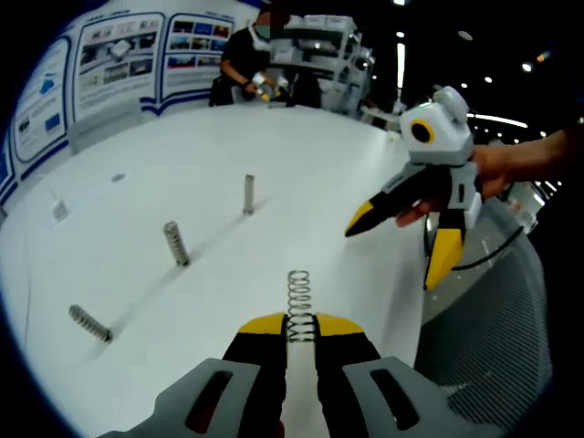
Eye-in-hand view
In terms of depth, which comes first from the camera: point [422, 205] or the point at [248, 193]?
point [422, 205]

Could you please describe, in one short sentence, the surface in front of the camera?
It is a smooth white tabletop.

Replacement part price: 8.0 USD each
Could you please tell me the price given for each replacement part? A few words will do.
8.0 USD each

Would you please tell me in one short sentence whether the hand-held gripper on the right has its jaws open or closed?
The jaws of the gripper on the right are open.

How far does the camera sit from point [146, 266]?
17.1 cm

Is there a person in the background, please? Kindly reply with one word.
Yes

